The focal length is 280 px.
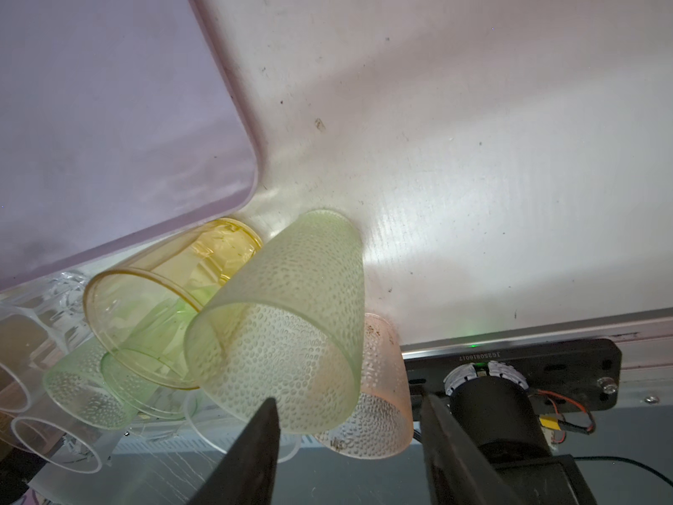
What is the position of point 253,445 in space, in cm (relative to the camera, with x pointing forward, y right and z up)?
(7.3, -2.1, -4.6)

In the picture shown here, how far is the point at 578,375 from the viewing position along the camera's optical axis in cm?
22.1

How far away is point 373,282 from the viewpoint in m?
0.23

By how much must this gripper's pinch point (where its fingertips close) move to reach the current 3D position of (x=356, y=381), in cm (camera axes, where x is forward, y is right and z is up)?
(2.1, 0.6, 0.1)

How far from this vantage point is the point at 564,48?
0.459 ft

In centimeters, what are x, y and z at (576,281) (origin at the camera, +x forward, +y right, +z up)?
(19.6, 17.1, -2.0)

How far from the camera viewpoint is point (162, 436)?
403 millimetres

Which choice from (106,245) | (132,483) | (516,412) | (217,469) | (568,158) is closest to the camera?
(217,469)

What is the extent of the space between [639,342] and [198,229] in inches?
13.28

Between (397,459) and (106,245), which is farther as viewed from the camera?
(397,459)

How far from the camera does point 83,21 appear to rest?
17.4cm

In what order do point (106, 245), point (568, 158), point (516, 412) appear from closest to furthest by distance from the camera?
point (568, 158) < point (516, 412) < point (106, 245)

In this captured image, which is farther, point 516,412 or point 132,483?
point 132,483

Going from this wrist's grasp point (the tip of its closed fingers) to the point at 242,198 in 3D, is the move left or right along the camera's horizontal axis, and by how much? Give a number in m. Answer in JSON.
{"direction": "left", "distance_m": 0.068}

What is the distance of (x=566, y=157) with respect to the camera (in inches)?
6.36

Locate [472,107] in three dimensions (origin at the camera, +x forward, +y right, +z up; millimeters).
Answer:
(159, 77, 77)

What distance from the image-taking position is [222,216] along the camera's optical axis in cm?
21.1

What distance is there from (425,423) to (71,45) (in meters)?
0.28

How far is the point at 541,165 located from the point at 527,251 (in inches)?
2.19

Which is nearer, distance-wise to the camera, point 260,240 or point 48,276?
point 260,240

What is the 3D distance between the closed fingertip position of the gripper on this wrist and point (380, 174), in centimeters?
13.7

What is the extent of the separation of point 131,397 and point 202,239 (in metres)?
0.14

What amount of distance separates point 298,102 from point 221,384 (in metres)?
0.15

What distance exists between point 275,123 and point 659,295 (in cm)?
28.3

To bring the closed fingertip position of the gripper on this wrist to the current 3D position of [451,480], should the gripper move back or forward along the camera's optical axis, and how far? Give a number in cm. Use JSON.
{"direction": "back", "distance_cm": 2.6}

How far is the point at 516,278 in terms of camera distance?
20.3 centimetres

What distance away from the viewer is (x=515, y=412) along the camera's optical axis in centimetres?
18.4
